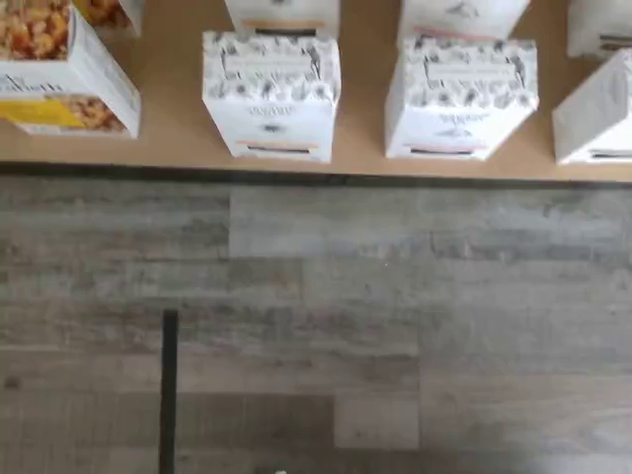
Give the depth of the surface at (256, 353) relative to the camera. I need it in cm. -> The surface at (256, 353) sits about 75.4 centimetres away.
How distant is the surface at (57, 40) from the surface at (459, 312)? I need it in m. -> 0.537 metres or so.
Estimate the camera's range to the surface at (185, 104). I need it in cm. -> 72.6 centimetres, roughly.
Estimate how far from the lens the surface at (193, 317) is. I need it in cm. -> About 76.1 centimetres.
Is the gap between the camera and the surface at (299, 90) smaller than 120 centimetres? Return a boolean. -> True
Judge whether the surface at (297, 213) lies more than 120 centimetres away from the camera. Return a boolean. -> False
